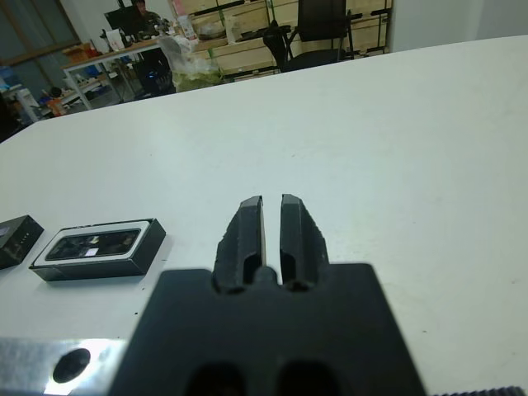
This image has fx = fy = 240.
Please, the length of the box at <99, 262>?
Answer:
0.112 m.
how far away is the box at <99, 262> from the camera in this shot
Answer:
0.201 m.
